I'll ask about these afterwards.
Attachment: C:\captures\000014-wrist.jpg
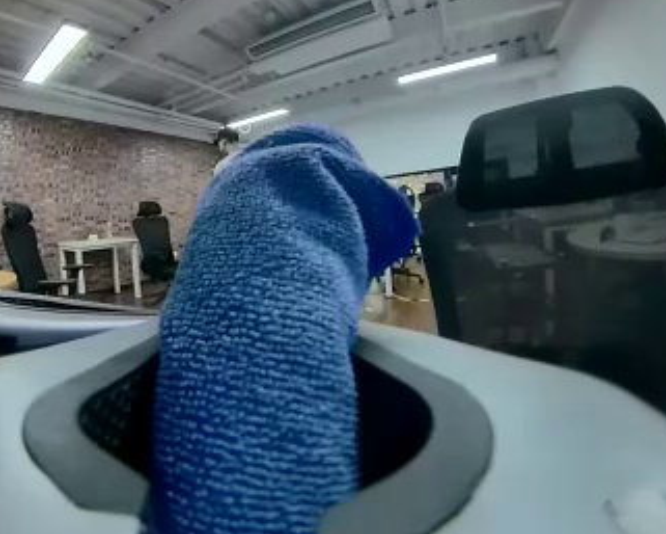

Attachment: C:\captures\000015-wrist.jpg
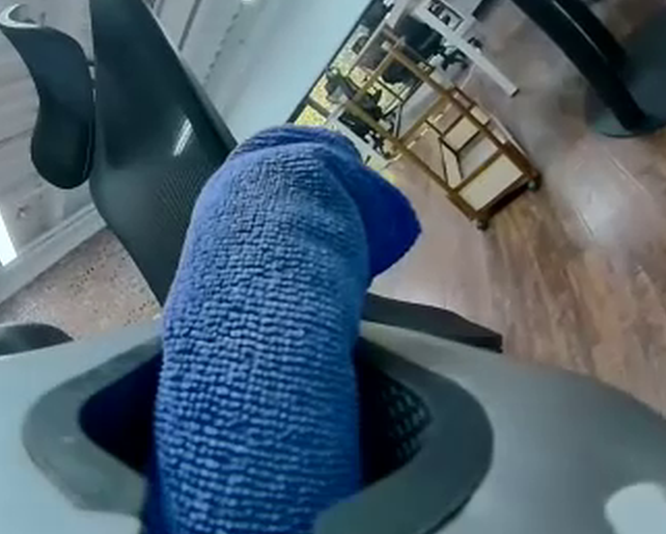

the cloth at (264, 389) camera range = 0.2 feet
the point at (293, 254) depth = 0.2 feet
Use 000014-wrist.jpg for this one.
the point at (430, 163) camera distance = 15.4 feet
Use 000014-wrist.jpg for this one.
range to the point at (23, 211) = 4.8 feet
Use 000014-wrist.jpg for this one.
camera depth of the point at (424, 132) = 15.0 feet
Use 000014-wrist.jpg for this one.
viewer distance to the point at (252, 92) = 12.0 feet
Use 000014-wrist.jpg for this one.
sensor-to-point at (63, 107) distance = 8.1 feet
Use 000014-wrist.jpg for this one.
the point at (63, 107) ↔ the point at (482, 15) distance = 16.4 feet
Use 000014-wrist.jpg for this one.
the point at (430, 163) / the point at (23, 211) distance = 16.4 feet
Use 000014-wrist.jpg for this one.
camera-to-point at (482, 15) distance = 8.5 feet
